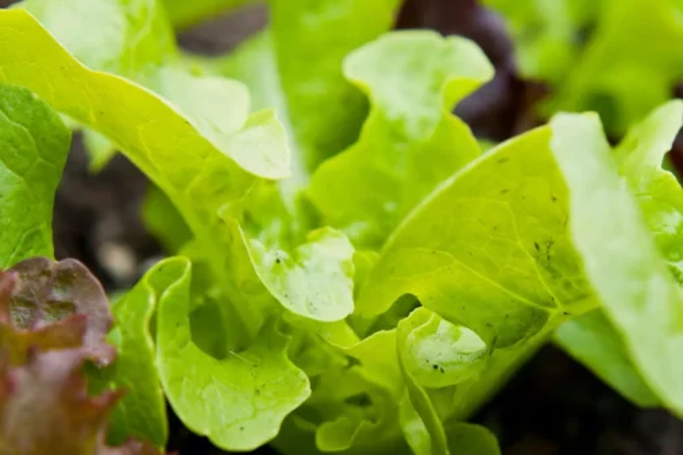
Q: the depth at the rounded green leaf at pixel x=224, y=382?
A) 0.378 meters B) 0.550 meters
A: A)
